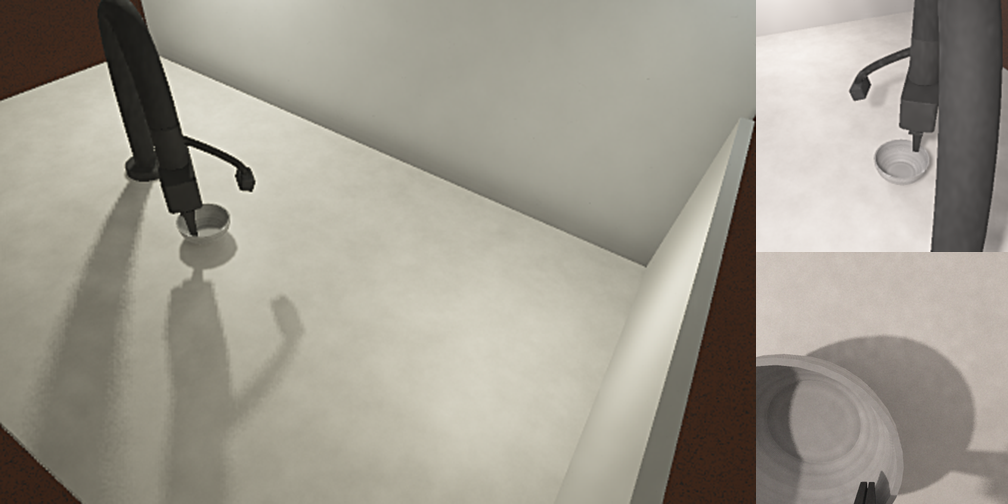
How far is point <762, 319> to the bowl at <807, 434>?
Straight line: 68 mm.
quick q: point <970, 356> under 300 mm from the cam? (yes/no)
Yes
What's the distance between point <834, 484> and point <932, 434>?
Somewhere around 65 mm.
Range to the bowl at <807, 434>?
158 mm.
